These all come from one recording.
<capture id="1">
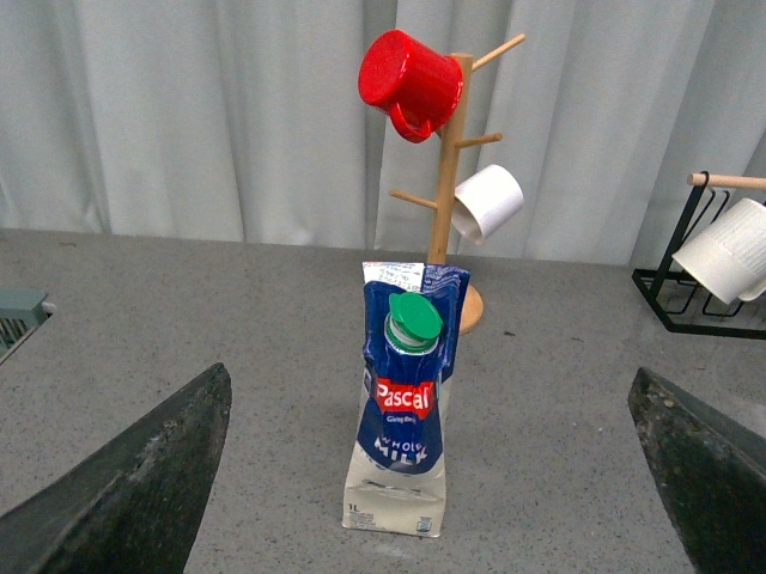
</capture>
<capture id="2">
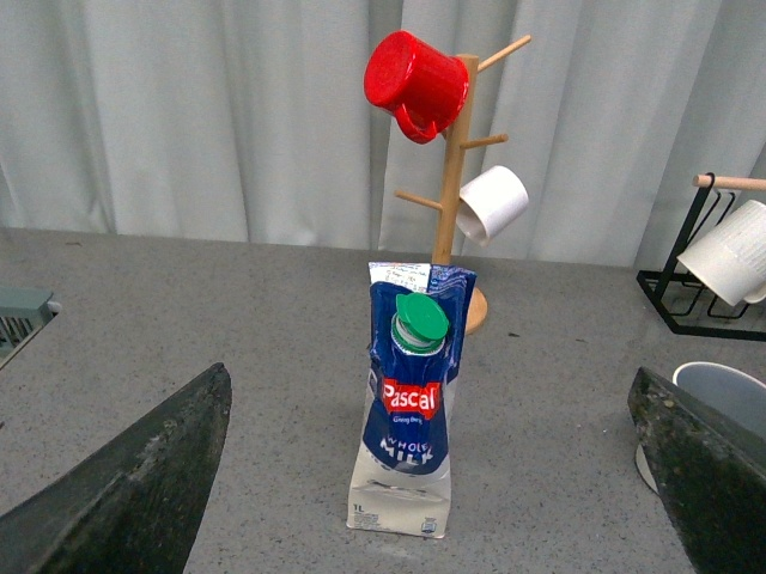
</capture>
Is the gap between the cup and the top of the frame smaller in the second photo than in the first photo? No.
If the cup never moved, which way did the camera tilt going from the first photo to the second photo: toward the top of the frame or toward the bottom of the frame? Toward the top of the frame.
